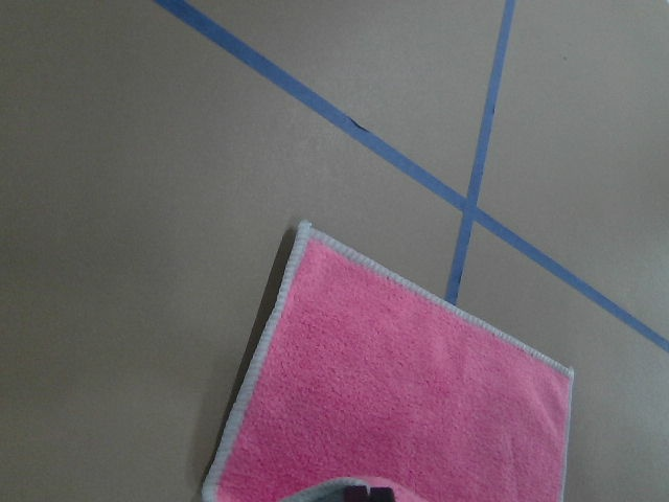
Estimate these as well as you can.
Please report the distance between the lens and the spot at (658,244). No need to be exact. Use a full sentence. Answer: The estimated depth of the spot at (658,244) from the camera is 466 millimetres.
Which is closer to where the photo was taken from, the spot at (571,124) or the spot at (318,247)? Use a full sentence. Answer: Between the spot at (571,124) and the spot at (318,247), the one that comes first in depth is the spot at (318,247).
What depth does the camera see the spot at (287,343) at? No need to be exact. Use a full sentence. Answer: The picture puts the spot at (287,343) at a depth of 235 millimetres.
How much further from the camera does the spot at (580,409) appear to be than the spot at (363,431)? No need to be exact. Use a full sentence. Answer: The spot at (580,409) is more remote from the camera than the spot at (363,431) by 112 millimetres.
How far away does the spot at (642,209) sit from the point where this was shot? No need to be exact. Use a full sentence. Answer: The camera sees the spot at (642,209) at a depth of 458 millimetres.
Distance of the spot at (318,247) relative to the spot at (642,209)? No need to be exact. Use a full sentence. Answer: The Euclidean distance from the spot at (642,209) to the spot at (318,247) measures 366 millimetres.
